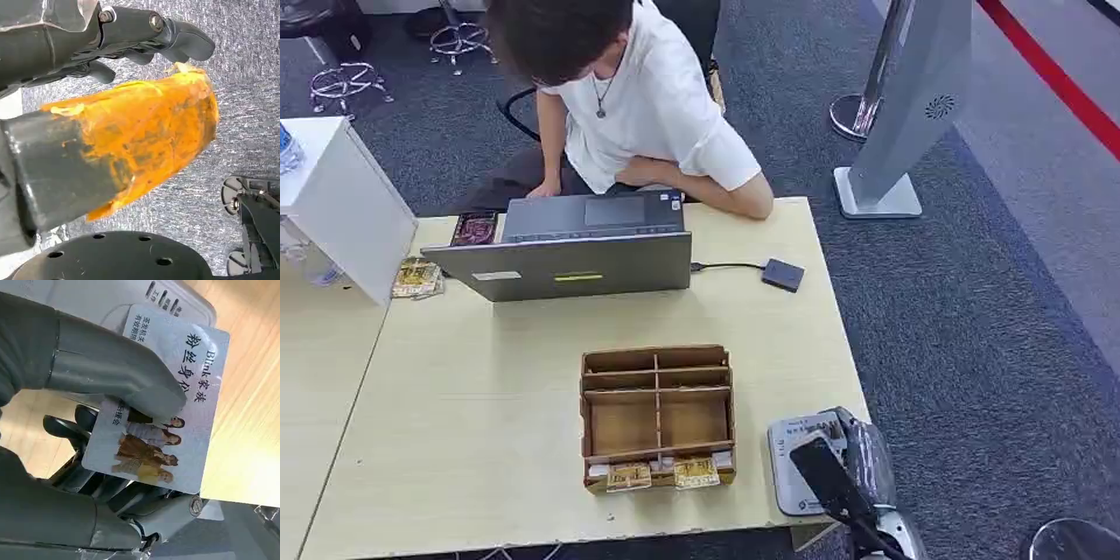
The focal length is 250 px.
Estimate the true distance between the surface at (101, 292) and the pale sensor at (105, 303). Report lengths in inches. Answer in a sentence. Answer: The distance of the surface at (101, 292) from the pale sensor at (105, 303) is about 0.2 inches.
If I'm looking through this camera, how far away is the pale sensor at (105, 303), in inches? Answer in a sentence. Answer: From the viewpoint of this photo, the pale sensor at (105, 303) is 5.5 inches away.
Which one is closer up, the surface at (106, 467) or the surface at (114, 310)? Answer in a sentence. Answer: Of the surface at (106, 467) and the surface at (114, 310), the camera is closer to the surface at (106, 467).
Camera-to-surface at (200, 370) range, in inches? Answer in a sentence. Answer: The photo places the surface at (200, 370) at a depth of 5.0 inches.
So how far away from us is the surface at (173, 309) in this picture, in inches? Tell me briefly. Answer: The surface at (173, 309) is at a depth of 5.9 inches.
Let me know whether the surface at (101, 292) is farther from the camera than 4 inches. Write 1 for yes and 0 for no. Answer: 1
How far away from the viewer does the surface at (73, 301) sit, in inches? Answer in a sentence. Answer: From the lens, the surface at (73, 301) is about 5.3 inches away.
